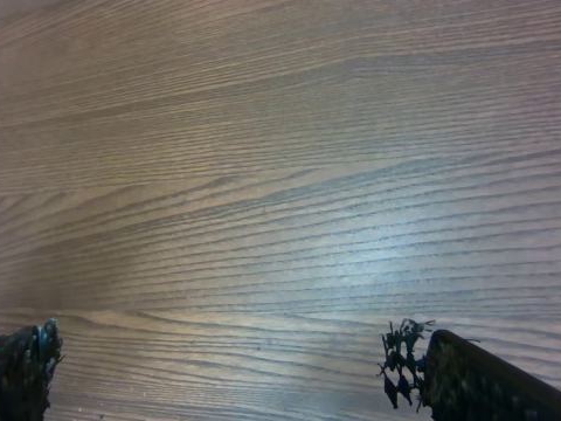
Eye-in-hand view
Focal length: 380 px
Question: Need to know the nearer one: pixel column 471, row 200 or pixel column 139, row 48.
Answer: pixel column 471, row 200

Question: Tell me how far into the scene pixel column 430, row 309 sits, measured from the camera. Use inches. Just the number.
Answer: 11.1

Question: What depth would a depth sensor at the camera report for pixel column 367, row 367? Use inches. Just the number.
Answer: 11.0

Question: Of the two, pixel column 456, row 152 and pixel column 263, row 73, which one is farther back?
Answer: pixel column 263, row 73

